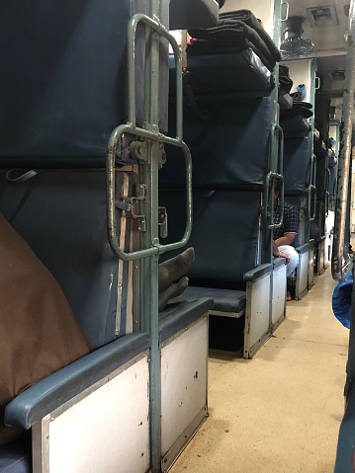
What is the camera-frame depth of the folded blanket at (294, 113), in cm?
488.3
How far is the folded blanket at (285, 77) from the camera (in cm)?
398.1
